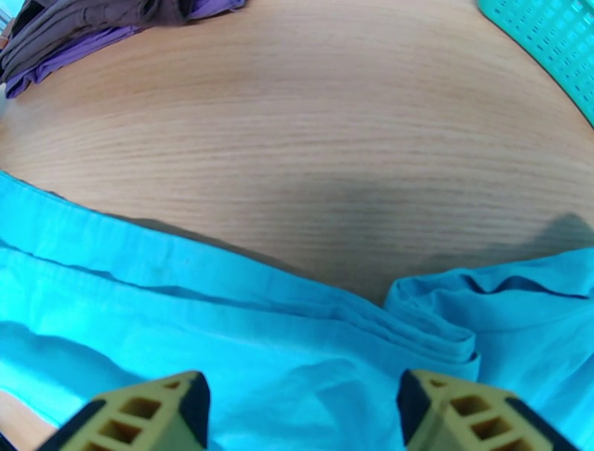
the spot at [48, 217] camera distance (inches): 6.8
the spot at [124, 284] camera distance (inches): 6.2
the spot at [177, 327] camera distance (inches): 6.1
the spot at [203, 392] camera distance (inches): 3.4
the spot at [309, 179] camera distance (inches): 6.4
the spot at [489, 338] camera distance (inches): 5.3
